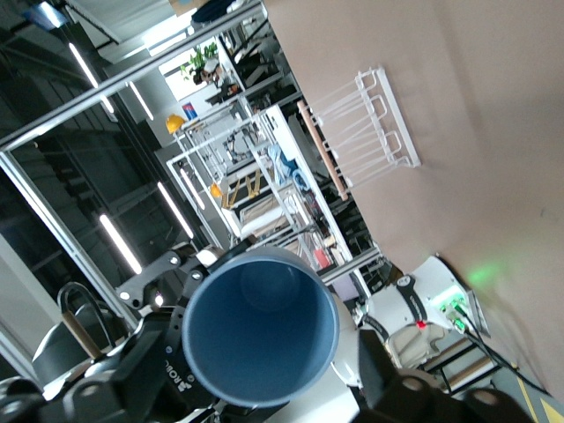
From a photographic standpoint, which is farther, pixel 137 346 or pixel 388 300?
pixel 388 300

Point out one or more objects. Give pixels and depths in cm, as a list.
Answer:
- hollow (261, 340): 20.6 cm

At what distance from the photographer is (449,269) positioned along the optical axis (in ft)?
2.910

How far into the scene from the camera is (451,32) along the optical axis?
474mm

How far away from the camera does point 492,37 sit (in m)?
0.416

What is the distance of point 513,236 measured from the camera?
571 mm

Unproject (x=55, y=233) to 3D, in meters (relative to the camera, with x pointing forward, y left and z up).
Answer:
(1.297, 0.880, -0.081)

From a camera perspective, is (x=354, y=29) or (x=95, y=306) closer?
(x=95, y=306)

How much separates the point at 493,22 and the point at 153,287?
47.3 centimetres

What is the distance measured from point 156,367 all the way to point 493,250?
0.685m

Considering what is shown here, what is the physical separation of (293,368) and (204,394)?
62mm

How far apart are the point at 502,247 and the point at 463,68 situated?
329mm

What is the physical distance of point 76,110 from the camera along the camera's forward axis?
1286 mm

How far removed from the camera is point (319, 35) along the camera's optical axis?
3.093 feet

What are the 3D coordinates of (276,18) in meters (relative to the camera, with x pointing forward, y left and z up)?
(1.250, 0.029, 0.719)

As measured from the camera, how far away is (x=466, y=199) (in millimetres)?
649

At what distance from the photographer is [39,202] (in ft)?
4.165

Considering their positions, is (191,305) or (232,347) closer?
(191,305)
